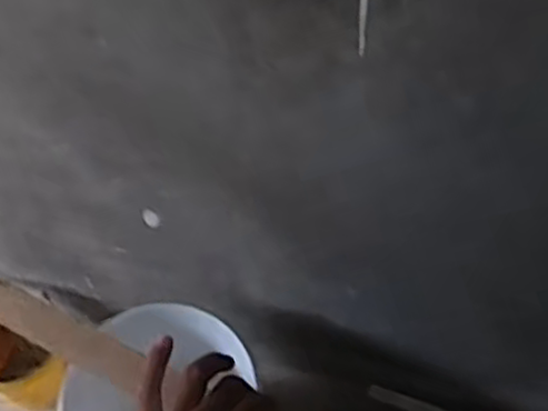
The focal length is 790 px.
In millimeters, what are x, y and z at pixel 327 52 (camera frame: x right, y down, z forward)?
(53, -152, 790)

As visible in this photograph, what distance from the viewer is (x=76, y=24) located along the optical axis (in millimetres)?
852

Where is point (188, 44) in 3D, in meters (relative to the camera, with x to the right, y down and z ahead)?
(-0.090, -0.168, 0.833)

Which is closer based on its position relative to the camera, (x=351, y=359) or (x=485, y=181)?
(x=485, y=181)

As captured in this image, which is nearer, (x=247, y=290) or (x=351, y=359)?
(x=247, y=290)

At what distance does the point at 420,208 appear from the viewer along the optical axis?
3.310ft

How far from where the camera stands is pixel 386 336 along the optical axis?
1.29 metres

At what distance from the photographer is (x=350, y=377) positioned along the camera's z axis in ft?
4.79

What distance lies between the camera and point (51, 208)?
1.21 meters

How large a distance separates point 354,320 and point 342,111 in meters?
0.51

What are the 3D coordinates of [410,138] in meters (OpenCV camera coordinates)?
(0.153, -0.075, 0.882)

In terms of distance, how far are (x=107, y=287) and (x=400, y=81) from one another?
2.683 ft

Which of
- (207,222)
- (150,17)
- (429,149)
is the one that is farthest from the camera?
(207,222)

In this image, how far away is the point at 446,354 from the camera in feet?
4.25

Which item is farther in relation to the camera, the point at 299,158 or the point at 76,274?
the point at 76,274

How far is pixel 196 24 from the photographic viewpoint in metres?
0.81

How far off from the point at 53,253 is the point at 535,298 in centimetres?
80.3

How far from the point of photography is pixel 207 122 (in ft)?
3.11

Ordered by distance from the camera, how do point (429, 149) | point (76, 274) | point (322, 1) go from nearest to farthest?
point (322, 1), point (429, 149), point (76, 274)

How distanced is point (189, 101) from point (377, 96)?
228mm

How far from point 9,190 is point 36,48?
0.35m

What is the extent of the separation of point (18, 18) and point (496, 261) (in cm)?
67.2

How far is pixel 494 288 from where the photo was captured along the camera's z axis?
3.654 ft
